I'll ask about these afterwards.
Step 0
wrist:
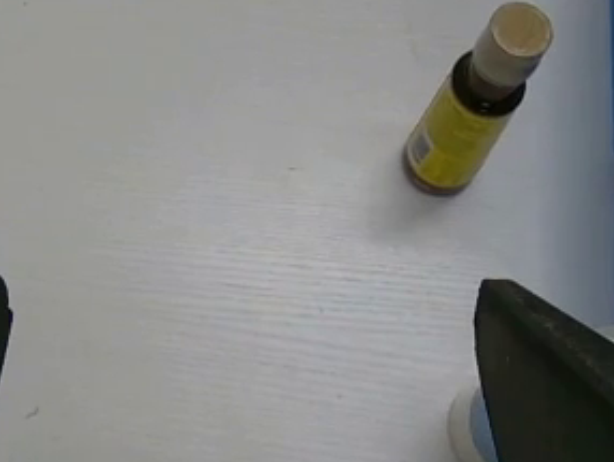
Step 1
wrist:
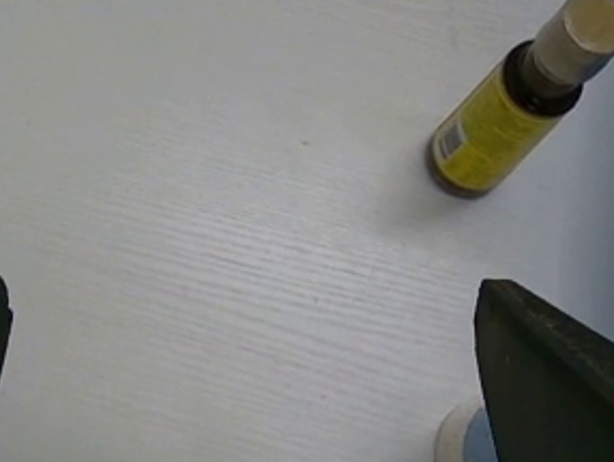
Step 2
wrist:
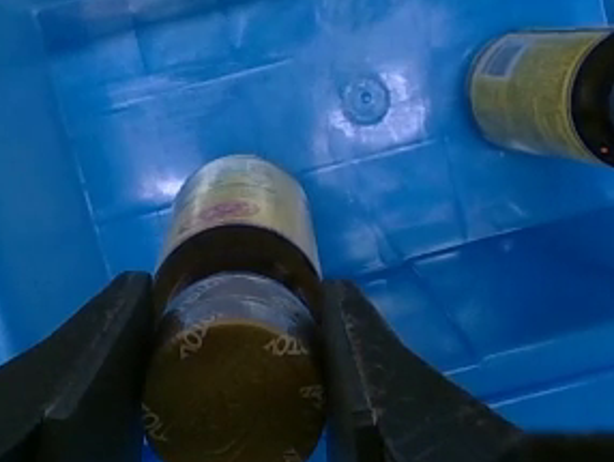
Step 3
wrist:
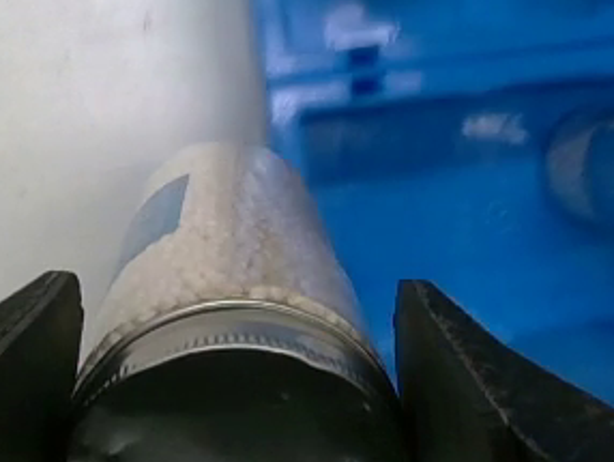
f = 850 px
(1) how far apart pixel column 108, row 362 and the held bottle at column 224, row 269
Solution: 27 millimetres
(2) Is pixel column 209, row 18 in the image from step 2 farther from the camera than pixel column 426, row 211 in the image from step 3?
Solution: no
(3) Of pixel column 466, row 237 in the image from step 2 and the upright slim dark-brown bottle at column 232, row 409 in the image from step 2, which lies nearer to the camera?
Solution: the upright slim dark-brown bottle at column 232, row 409 in the image from step 2
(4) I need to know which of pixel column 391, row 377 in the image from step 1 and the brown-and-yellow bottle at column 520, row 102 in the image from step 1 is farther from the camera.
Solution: pixel column 391, row 377 in the image from step 1
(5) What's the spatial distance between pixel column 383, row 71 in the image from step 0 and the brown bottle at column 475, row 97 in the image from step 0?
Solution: 129 millimetres
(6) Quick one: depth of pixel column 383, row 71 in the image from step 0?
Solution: 521 millimetres
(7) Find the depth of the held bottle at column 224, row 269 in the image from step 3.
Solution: 136 millimetres
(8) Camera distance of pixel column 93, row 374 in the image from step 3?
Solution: 118 millimetres
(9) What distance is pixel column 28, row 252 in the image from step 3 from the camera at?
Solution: 390 millimetres
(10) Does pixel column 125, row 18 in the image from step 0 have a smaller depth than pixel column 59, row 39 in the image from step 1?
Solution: no
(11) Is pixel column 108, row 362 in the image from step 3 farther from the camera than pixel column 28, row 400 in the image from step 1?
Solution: no
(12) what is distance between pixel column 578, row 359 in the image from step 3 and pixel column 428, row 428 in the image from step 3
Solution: 303 millimetres
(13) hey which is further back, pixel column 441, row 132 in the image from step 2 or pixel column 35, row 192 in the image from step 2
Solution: pixel column 441, row 132 in the image from step 2
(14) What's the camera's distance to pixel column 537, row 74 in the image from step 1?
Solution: 348 millimetres
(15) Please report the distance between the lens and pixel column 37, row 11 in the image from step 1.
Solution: 448 millimetres
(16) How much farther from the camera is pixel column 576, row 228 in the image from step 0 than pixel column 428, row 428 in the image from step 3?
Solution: 384 millimetres
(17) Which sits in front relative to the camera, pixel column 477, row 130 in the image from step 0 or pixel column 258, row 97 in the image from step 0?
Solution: pixel column 477, row 130 in the image from step 0
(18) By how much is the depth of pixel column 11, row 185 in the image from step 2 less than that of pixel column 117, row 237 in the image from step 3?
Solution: 158 millimetres
